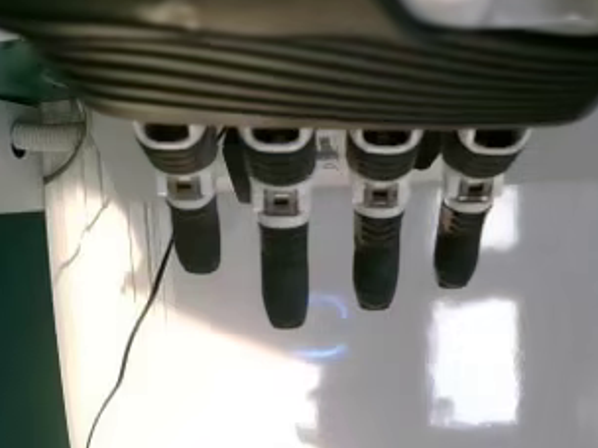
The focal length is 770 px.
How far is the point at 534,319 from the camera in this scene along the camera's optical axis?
55.3 cm

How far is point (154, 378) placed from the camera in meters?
0.612

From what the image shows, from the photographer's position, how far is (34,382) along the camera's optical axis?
2.117 ft

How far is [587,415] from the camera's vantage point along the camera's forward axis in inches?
21.71

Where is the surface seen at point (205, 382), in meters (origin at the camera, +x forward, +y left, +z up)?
(0.604, 0.076, -0.127)

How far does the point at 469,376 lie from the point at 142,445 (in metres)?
0.277

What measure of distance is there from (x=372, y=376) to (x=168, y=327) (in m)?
0.168

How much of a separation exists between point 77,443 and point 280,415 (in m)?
0.190

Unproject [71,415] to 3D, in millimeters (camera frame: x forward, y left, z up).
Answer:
(638, 200, -165)

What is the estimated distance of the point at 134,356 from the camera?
615 millimetres

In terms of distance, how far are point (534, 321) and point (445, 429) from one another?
0.358 feet

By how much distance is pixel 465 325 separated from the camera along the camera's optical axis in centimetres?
56.3

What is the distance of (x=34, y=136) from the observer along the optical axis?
59.5 cm

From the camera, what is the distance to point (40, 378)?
0.644 m

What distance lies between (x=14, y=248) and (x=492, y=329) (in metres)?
0.404

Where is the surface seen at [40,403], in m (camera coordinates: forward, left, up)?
(0.646, 0.231, -0.157)

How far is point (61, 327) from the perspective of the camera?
2.077ft
